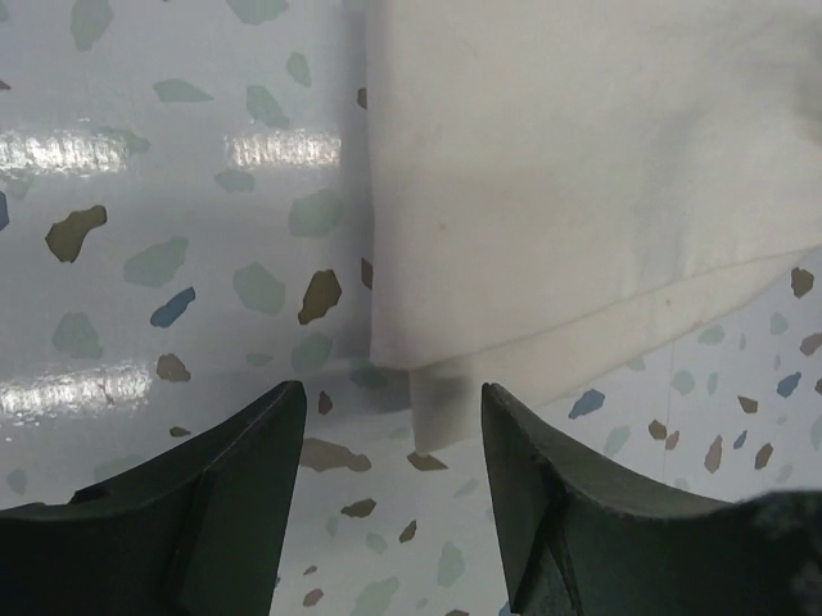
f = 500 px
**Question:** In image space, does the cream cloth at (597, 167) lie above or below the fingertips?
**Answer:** Above.

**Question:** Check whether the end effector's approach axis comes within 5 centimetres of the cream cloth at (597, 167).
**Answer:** Nope.

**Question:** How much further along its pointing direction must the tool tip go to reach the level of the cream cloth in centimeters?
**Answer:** 8.8 centimetres.

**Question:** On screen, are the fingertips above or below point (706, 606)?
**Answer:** Above.

